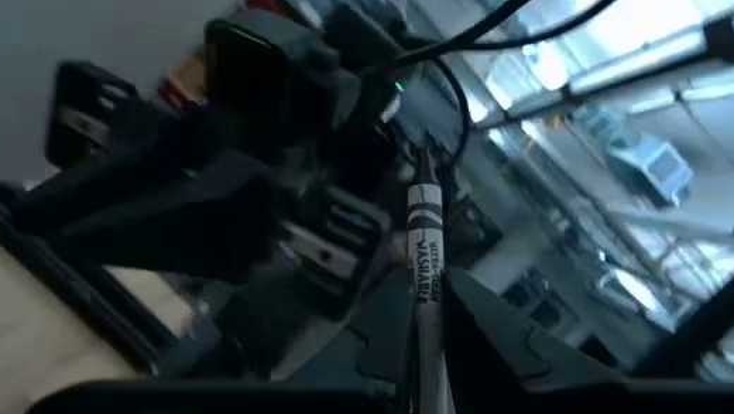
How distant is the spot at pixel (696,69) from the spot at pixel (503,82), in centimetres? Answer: 185.5 centimetres
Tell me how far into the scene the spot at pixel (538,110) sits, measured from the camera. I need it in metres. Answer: 4.260 metres
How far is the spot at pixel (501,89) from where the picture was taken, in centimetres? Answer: 456.2 centimetres
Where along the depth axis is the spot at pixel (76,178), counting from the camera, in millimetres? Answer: 174 millimetres
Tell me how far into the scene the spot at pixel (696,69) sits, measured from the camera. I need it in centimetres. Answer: 291.1 centimetres
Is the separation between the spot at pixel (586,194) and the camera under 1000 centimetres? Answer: Yes
